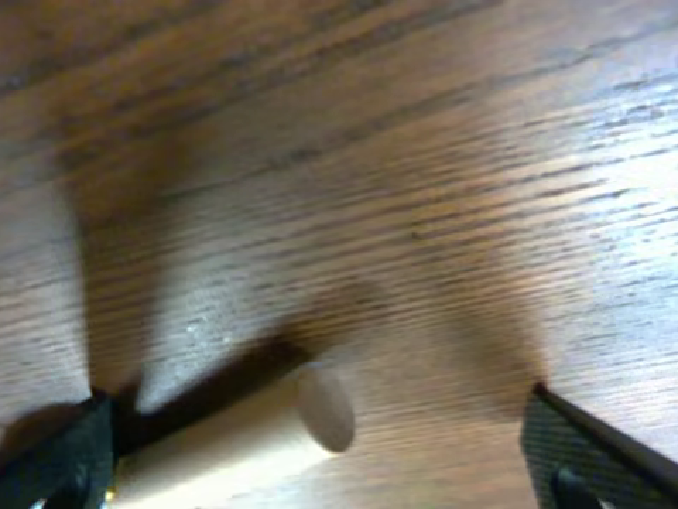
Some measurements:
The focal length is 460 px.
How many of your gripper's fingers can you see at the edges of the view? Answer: Two dark gripper fingers are visible, one on each side.
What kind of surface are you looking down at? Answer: It is a brown, slightly shiny wooden surface with dark grain lines.
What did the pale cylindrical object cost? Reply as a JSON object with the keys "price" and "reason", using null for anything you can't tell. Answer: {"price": null, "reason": "I can't tell what it cost from a photo."}
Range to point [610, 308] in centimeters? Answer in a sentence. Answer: I'd say 7.7 cm.
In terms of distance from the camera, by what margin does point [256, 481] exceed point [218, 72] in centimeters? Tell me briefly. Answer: by 2.6 cm
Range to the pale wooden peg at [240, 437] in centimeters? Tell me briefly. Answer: Around 7.5 cm.
